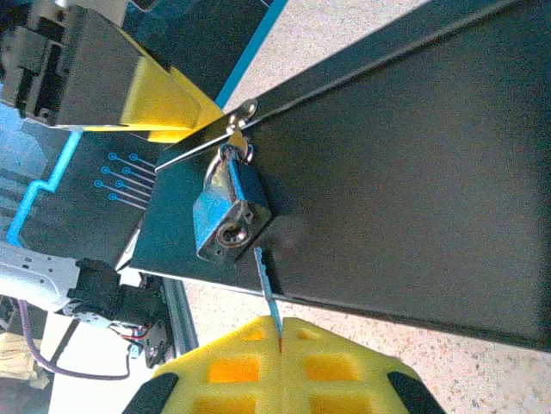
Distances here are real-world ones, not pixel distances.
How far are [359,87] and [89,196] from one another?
31.10 inches

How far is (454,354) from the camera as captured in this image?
8.52 inches

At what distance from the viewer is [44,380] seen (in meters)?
2.794

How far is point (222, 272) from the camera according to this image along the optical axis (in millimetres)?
135

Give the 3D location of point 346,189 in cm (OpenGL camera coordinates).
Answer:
(2.2, 0.7, -10.4)

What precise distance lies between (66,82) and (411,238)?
0.562 feet

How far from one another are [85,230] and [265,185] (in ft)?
2.634

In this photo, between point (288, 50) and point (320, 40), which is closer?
point (320, 40)

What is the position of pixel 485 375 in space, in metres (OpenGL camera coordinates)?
(0.125, -0.099, -0.200)

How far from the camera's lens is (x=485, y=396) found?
19.7 centimetres

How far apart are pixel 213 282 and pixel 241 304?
0.926ft

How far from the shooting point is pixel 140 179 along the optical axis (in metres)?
0.789

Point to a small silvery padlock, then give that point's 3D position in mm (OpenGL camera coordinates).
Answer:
[231, 211], at (-16, 0, -118)

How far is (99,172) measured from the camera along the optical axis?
74.5 centimetres

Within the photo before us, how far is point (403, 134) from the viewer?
95mm

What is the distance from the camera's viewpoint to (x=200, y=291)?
493mm

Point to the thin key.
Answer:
(268, 291)

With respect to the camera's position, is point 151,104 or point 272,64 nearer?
point 151,104
